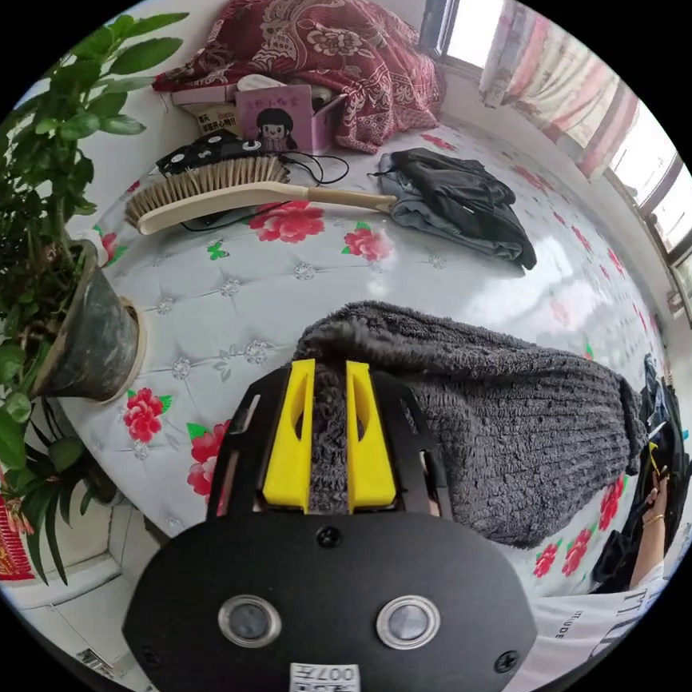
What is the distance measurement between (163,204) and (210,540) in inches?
19.97

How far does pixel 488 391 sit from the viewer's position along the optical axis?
25.7 centimetres

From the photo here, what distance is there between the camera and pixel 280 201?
362 millimetres

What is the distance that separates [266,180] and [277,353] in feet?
1.075

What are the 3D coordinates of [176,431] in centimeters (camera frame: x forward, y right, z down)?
(24.3, -23.6, 11.6)

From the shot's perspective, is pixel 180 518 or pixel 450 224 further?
pixel 450 224

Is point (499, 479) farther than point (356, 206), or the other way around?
point (356, 206)

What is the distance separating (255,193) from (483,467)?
0.544 meters

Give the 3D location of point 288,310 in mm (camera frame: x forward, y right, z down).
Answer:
(322, -84, -53)

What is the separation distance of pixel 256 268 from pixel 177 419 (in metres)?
0.263

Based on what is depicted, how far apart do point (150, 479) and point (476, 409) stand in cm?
45.9

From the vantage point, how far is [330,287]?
1.121 feet

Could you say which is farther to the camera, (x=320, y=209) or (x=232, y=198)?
(x=320, y=209)

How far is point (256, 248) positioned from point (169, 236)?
0.228 metres

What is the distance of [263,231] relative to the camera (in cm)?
37.2

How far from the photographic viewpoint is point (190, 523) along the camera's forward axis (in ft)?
0.641

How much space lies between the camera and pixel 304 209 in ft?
1.315

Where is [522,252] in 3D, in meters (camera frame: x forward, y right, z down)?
(0.394, 0.396, -0.215)

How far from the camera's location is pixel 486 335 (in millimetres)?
280

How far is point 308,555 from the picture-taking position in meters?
0.038

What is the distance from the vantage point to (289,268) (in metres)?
0.347
